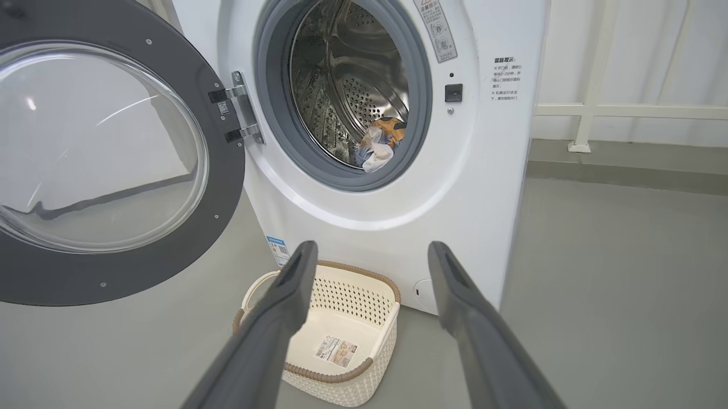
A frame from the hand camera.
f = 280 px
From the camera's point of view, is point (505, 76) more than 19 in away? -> nope
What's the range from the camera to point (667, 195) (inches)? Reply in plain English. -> Point (667, 195) appears at a camera distance of 34 in.
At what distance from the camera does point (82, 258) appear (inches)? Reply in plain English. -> Point (82, 258) lies at roughly 15 in from the camera.
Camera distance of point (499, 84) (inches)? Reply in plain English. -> Relative to the camera, point (499, 84) sits at a depth of 12 in.
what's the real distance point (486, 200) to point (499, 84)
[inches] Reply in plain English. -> The Euclidean distance from point (486, 200) to point (499, 84) measures 6 in.
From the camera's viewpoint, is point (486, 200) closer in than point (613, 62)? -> yep
